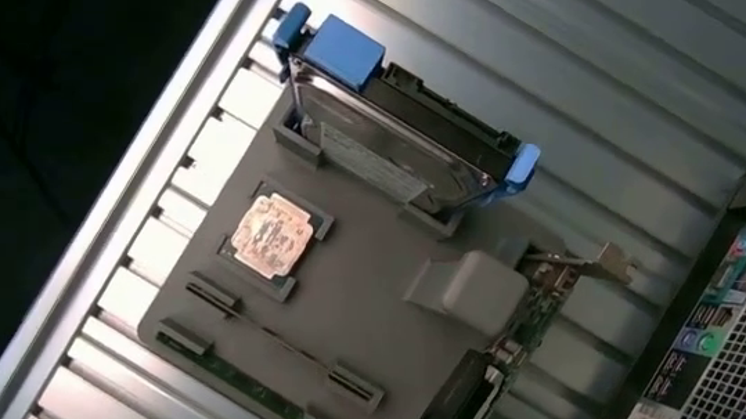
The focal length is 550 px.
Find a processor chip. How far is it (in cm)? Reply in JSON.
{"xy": [269, 241], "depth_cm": 35.1}
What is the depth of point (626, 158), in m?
0.372
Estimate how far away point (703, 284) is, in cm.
35.1
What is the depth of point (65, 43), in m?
1.178
